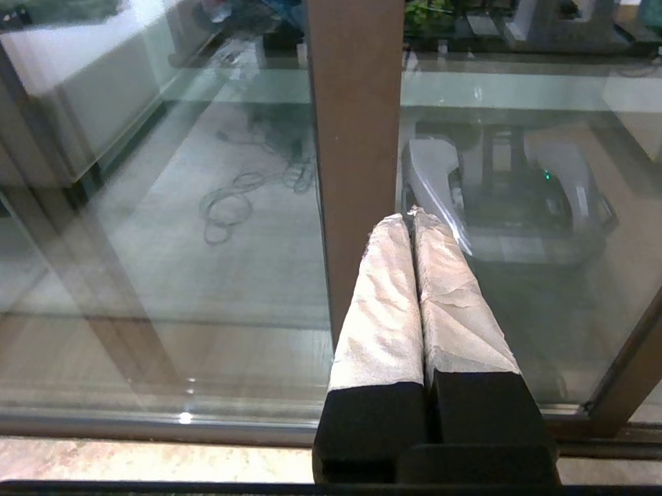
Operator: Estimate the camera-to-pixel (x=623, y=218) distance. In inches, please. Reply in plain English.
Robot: Estimated at 21.7 inches.
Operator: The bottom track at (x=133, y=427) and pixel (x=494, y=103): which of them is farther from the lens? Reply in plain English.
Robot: Looks like the bottom track at (x=133, y=427).
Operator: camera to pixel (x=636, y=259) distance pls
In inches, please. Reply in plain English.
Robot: 23.4 inches.
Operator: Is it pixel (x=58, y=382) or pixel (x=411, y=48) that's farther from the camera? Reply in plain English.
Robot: Pixel (x=58, y=382), I'd say.
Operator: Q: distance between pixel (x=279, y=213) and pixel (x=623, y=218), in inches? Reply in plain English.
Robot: Around 17.6 inches.
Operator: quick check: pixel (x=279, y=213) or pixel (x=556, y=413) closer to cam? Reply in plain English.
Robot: It's pixel (x=279, y=213).
